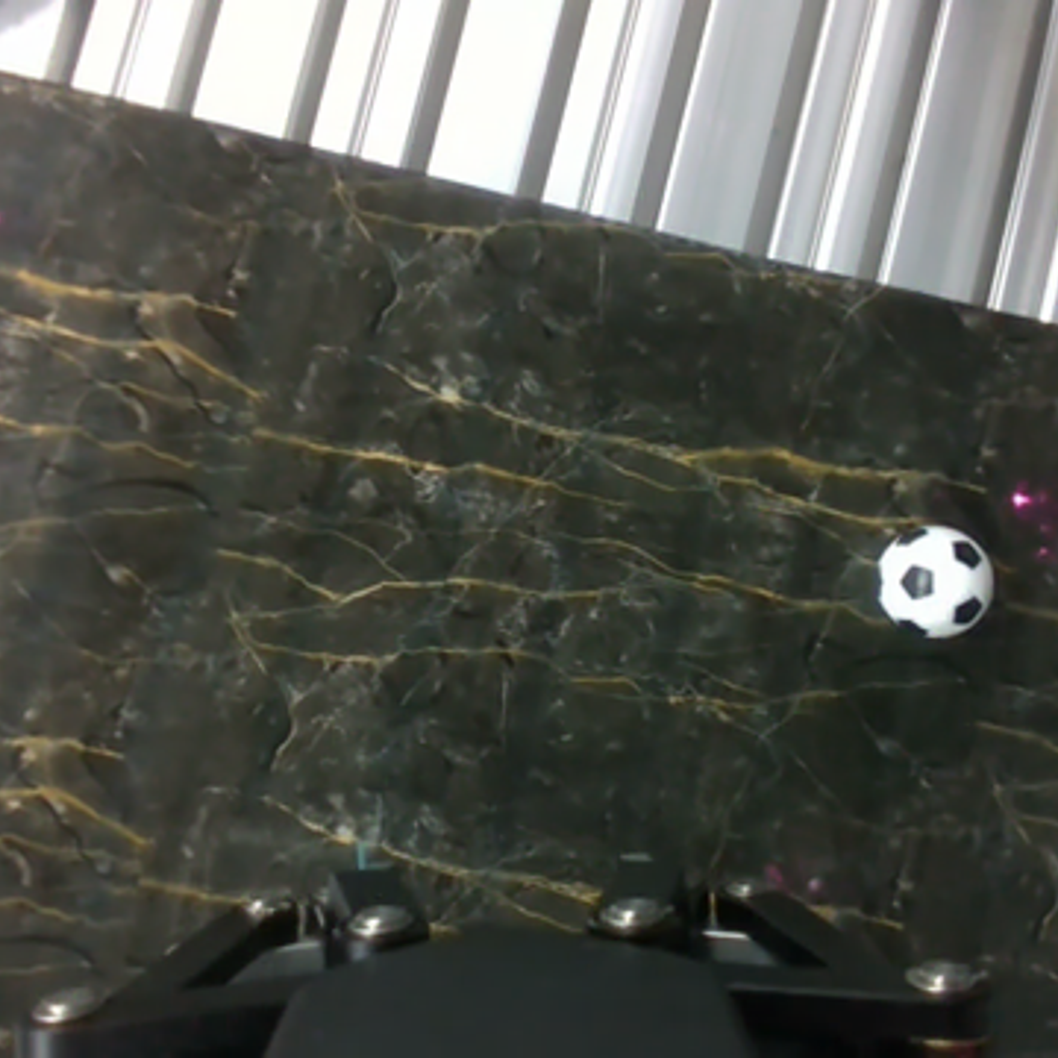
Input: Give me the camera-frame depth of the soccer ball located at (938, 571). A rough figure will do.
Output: 16 inches
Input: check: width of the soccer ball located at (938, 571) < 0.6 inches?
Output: no
